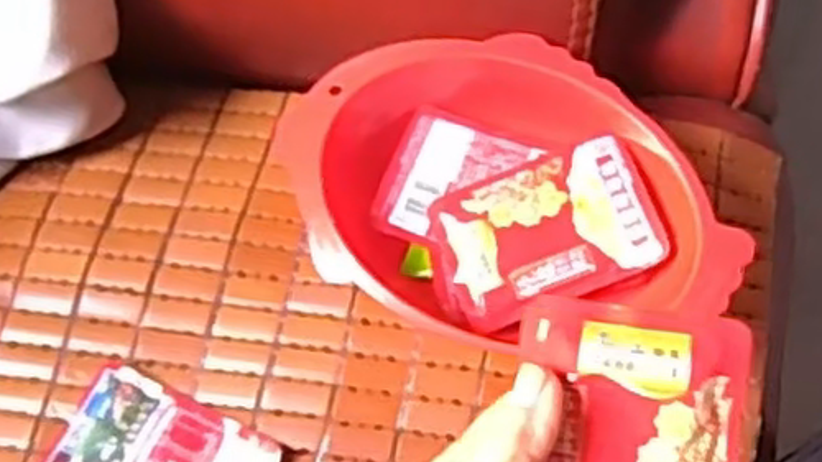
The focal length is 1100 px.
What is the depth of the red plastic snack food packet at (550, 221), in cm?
52.6
